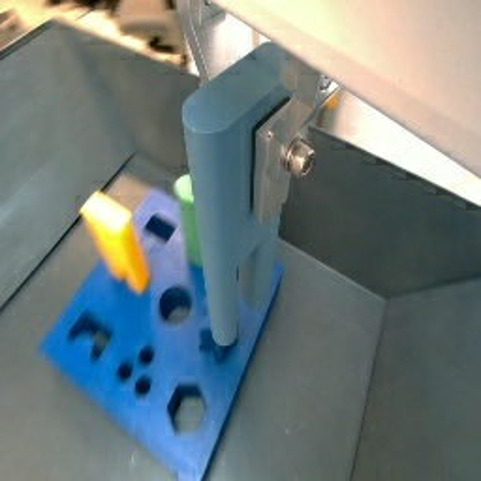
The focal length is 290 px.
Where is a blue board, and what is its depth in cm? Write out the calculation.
Pixel: (147, 367)
Edges: (88, 278), (241, 380)
Apparent size = sqrt((241 - 88)**2 + (380 - 278)**2) = 184 px
Actual size ~ 22.7 cm
Distance from the camera = focal length * actual size / apparent size = 290 * 22.7 / 184 = 35.8 cm
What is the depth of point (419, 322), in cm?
38.0
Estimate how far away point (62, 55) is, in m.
0.50
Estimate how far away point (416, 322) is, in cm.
38.4
